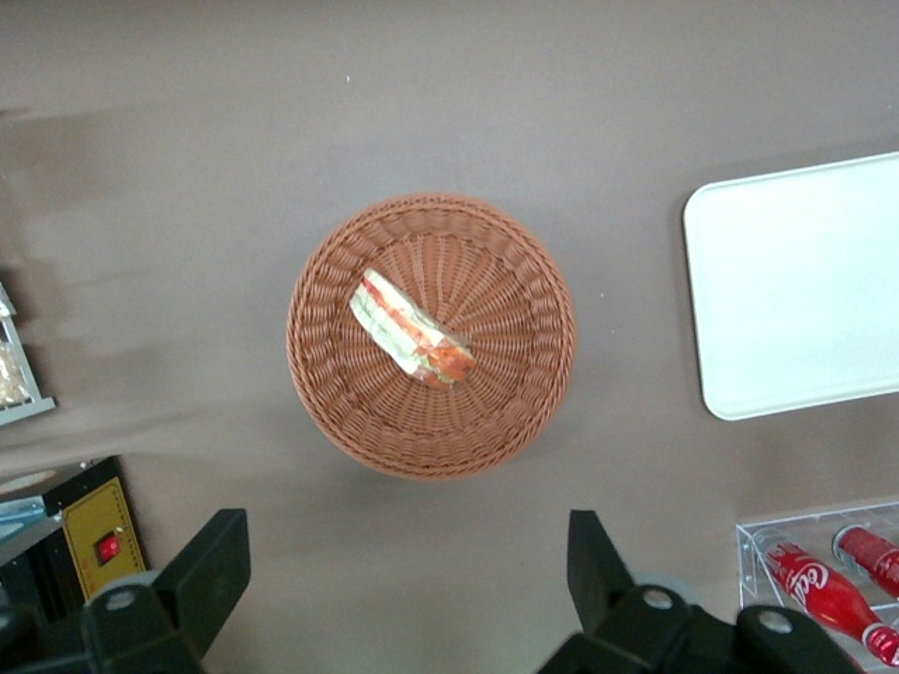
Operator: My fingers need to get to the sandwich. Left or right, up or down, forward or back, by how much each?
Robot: 2.5 centimetres left, 0.8 centimetres up and 34.3 centimetres forward to reach the sandwich.
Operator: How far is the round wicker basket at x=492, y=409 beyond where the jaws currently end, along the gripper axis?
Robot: Around 42.9 centimetres to go.
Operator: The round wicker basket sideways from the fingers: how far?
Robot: Looks like 5.7 centimetres right.
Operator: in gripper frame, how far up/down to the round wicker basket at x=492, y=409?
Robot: The gripper's vertical error to the round wicker basket at x=492, y=409, expressed in its own frame, is 9.1 centimetres down.
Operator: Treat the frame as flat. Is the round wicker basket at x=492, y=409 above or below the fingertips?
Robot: The round wicker basket at x=492, y=409 appears above the fingertips in the frame.
